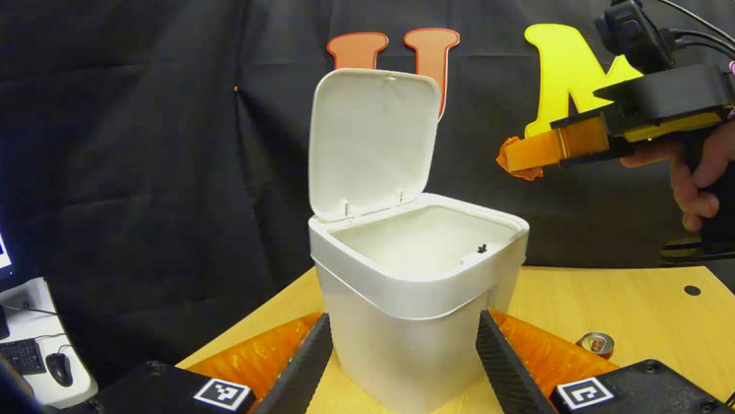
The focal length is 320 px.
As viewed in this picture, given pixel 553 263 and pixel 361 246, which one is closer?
pixel 361 246

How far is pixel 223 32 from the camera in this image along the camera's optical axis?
0.657m

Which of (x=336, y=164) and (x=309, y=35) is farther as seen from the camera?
(x=309, y=35)

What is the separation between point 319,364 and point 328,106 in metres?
0.252

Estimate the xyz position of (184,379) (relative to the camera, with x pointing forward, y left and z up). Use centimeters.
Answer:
(7.3, 6.1, -6.2)

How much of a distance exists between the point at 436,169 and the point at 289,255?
51.4cm

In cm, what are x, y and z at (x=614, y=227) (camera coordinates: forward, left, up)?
(54.9, -55.1, -6.3)

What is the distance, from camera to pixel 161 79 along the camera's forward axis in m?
0.589

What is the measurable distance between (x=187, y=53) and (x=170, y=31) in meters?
0.089

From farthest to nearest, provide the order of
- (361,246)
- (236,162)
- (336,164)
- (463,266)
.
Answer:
(236,162) > (361,246) > (336,164) > (463,266)

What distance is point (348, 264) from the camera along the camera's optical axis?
0.270m

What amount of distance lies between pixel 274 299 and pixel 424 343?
459mm

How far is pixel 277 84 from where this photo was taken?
28.07 inches

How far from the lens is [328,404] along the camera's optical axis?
36.7 centimetres

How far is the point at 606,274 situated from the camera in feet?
1.906

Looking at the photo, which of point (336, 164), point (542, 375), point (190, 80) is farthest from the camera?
point (190, 80)

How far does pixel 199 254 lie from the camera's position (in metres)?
0.774

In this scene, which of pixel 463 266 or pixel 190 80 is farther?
pixel 190 80

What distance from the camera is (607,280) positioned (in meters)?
0.559

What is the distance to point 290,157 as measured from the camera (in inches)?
30.45

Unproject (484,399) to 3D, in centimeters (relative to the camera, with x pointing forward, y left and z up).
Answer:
(34.7, -15.3, -31.7)

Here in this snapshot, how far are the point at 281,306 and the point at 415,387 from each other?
38.4cm

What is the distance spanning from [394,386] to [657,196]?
0.683m
